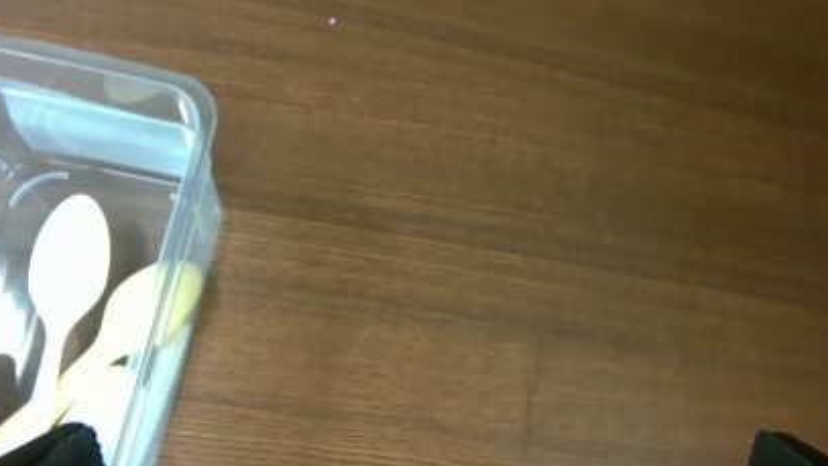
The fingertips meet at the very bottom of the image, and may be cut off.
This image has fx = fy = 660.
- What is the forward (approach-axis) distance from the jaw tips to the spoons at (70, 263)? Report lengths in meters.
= 0.203
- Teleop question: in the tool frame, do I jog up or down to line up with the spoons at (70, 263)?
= down
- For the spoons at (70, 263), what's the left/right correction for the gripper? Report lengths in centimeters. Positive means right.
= -17.0
